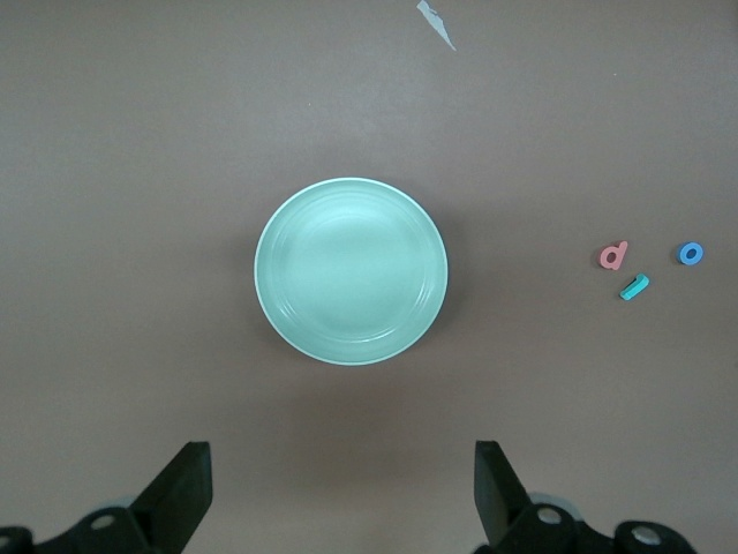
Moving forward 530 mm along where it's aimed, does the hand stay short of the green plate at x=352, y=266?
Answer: no
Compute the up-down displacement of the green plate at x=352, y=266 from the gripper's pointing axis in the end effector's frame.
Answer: up by 52 mm
